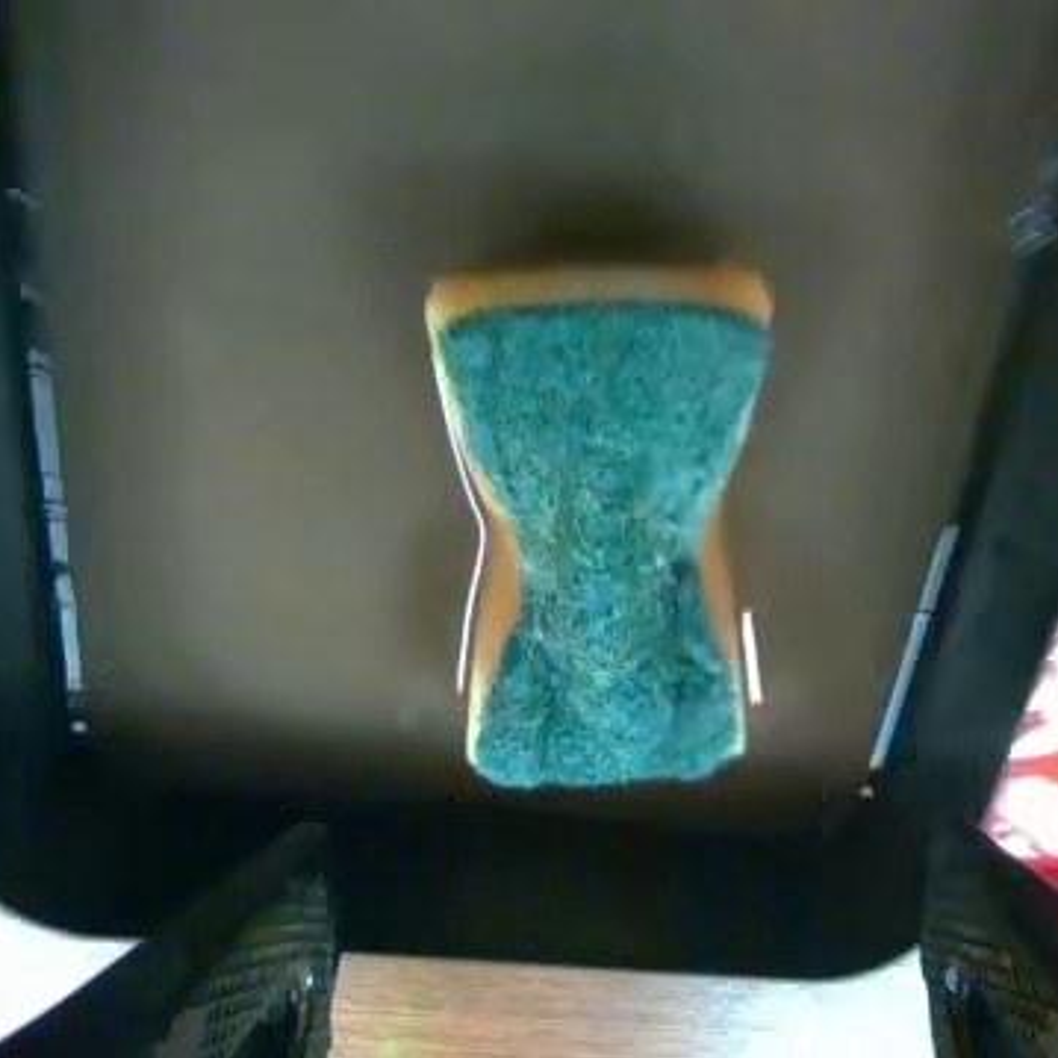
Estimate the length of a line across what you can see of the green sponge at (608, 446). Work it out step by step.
Real size ≈ 9.5 cm
Endpoints: (595, 262), (633, 783)
Apparent size = √((633 - 595)² + (783 - 262)²) = 522 px
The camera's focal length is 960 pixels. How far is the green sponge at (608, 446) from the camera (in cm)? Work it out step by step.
Depth = focal length × real size / apparent size = 960 × 9.5 / 522 = 17.5 cm
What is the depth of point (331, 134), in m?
0.16
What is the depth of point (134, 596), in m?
0.19
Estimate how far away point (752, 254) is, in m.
0.17
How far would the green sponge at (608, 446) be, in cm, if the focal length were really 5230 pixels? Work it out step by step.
Depth = focal length × real size / apparent size = 5230 × 9.5 / 522 = 95.2 cm
